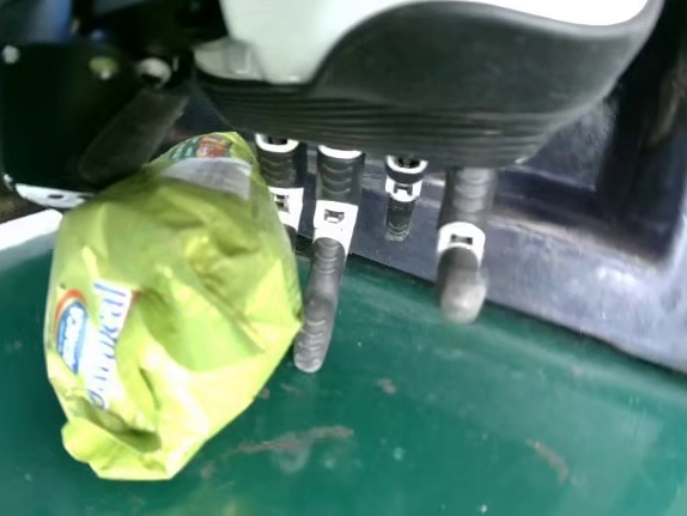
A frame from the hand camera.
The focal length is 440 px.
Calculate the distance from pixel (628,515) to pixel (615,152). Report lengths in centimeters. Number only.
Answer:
43
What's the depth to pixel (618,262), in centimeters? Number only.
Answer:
16
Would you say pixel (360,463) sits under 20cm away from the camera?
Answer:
Yep.
